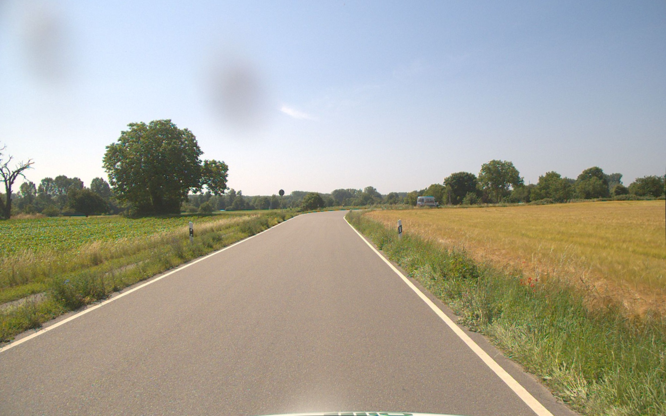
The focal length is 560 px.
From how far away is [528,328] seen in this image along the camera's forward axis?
20.3 ft

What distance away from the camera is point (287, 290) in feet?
33.6

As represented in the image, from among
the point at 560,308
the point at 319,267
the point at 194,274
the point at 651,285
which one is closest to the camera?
the point at 560,308

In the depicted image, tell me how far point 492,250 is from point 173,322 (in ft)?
31.6

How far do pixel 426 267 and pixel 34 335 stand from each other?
24.5ft

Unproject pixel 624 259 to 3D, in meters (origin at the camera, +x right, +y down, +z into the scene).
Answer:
(6.84, 1.26, 13.40)

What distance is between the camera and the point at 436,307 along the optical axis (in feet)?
28.3

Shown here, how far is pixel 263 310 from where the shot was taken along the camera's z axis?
8.27 meters

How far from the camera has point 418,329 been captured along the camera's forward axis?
708 cm

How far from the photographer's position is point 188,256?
16298 millimetres

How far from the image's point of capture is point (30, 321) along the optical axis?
24.6 feet

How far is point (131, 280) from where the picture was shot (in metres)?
11.4

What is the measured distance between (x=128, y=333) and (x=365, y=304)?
3553 mm

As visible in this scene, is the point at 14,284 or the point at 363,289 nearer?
the point at 363,289

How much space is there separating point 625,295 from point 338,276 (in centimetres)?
650

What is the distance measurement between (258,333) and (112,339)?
1.75 meters

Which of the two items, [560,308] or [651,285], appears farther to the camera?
[651,285]

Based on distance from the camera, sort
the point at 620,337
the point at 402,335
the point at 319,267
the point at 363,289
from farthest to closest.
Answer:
the point at 319,267
the point at 363,289
the point at 402,335
the point at 620,337

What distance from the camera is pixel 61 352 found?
6206 millimetres

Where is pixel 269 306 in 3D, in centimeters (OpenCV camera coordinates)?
(-107, 149, 863)

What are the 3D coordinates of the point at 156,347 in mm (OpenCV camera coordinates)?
(-2064, 1542, 6347)

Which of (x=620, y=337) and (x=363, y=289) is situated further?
(x=363, y=289)

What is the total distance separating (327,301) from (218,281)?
3374 millimetres
